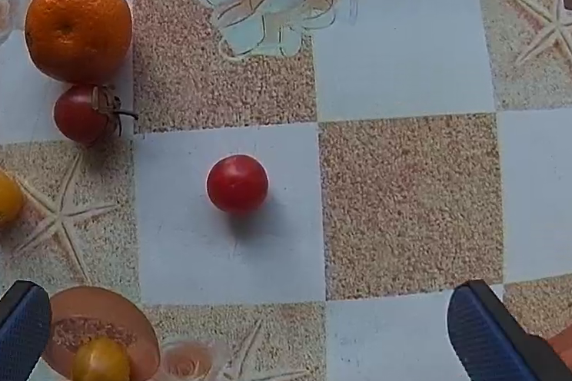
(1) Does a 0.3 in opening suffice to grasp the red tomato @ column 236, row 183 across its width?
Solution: no
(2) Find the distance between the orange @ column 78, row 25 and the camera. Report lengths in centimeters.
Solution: 14.2 cm
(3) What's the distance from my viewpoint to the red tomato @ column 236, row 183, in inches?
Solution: 5.9 in
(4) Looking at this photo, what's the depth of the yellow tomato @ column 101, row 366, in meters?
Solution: 0.149 m
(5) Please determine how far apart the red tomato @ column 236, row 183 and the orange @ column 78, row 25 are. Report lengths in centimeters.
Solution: 7.2 cm
